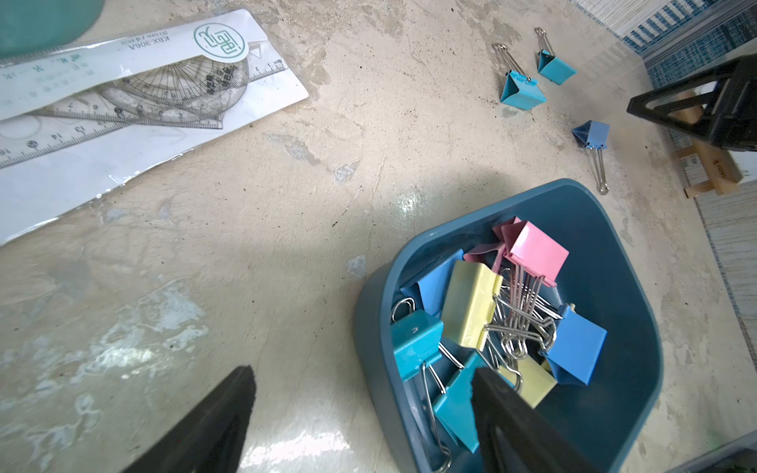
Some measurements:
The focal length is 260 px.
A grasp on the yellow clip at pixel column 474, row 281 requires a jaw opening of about 3.3 cm.
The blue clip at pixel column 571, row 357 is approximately 3.3 cm in width.
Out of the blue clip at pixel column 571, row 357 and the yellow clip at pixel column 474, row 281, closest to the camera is the yellow clip.
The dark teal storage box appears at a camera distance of 18.7 cm.
